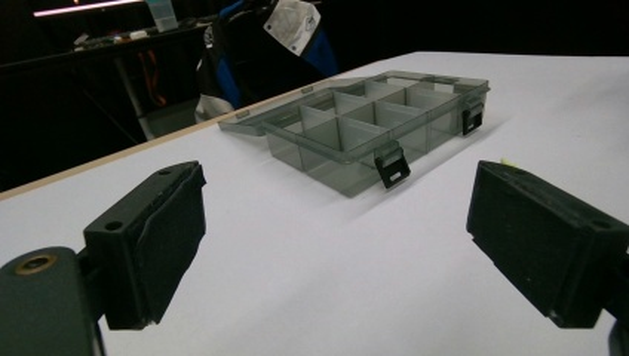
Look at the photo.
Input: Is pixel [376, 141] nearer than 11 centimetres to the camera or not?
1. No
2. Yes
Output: 1
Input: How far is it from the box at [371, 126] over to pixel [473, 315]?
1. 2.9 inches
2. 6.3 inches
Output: 2
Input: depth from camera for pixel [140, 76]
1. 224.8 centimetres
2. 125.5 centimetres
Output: 2
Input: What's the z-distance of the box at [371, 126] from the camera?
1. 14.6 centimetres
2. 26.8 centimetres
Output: 2
